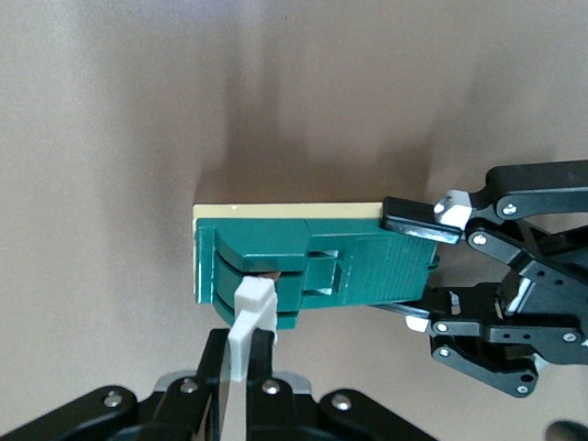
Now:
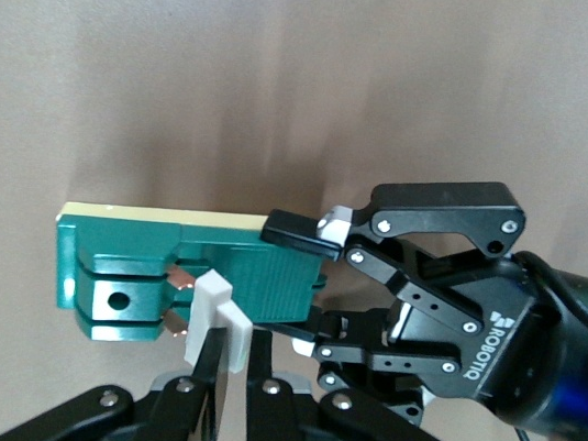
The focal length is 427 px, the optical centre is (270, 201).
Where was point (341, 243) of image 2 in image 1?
[461, 227]
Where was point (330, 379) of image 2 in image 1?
[444, 352]
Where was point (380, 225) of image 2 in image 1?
[506, 209]
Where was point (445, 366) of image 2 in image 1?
[566, 336]
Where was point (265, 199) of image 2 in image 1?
[374, 185]
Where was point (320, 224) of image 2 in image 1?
[437, 210]
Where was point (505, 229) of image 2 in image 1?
out of view
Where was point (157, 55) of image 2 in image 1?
[274, 58]
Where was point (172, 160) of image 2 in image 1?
[288, 157]
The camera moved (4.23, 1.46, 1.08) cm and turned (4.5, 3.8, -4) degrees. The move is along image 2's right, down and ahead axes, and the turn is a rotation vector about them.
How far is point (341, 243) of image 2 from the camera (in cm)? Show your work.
Match in image 1: (461, 227)
Lens distortion: small
Without the rotation = (461, 227) rotated by (-4.5, -3.8, 4) degrees = (426, 272)
Parallax in x = 426 - 341 = 85 px
Pixels from centre = 426 - 270 = 156 px
Depth = (focal length * move right - pixels from centre * move ahead) / parallax = (427 * 4.23 - 156 * 1.08) / 85 = (1806.21 - 168.48) / 85 = 1637.73 / 85 = 19.3 cm
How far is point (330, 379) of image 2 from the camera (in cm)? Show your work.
Match in image 1: (444, 352)
Lens distortion: small
Without the rotation = (444, 352) rotated by (-4.5, -3.8, 4) degrees = (405, 398)
Parallax in x = 405 - 330 = 75 px
Pixels from centre = 405 - 270 = 135 px
Depth = (focal length * move right - pixels from centre * move ahead) / parallax = (427 * 4.23 - 135 * 1.08) / 75 = (1806.21 - 145.8) / 75 = 1660.41 / 75 = 22.1 cm
